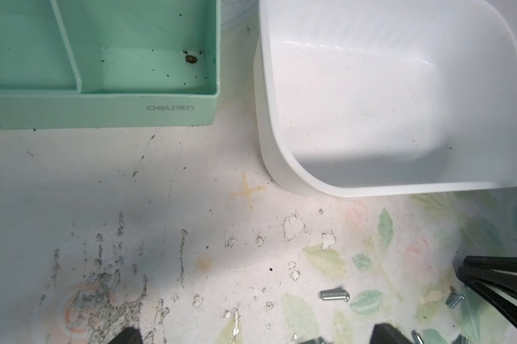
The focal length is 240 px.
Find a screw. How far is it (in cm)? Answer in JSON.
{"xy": [335, 294], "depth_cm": 20.6}
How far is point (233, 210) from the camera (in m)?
0.198
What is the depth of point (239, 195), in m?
0.201
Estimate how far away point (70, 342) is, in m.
0.159
